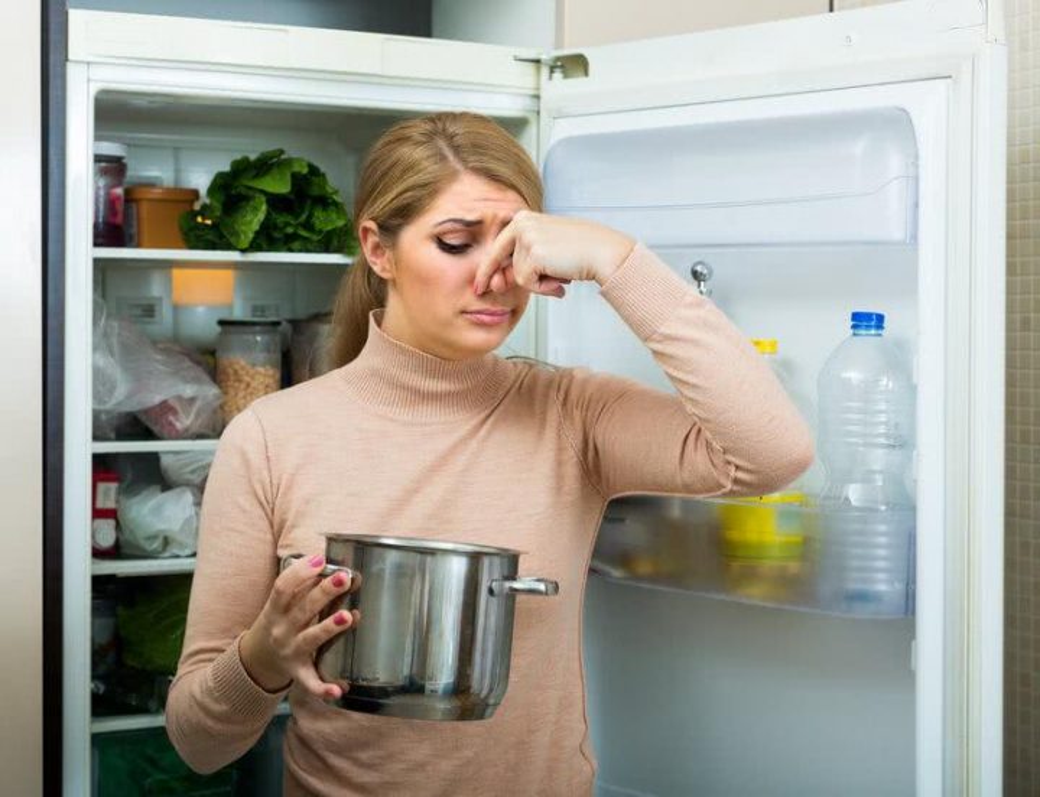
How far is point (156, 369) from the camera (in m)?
2.04
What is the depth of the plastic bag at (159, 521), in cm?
202.5
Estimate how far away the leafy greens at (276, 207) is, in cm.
204.1
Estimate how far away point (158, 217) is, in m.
2.10
